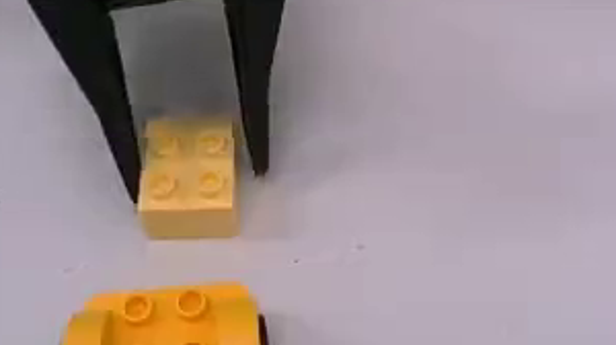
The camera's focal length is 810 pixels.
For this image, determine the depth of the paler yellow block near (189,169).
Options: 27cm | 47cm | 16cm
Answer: 27cm
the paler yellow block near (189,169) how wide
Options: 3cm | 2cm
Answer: 3cm
